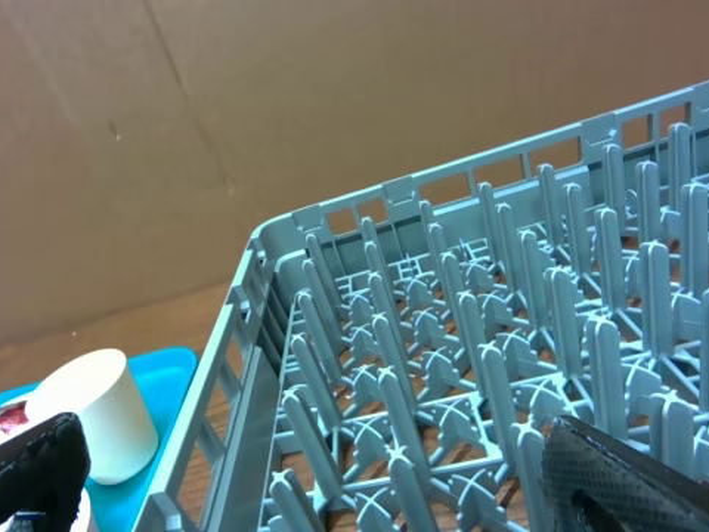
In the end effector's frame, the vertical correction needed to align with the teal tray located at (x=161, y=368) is 23.6 cm down.
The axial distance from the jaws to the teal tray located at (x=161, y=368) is 33.6 cm.
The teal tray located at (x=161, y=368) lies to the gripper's left.
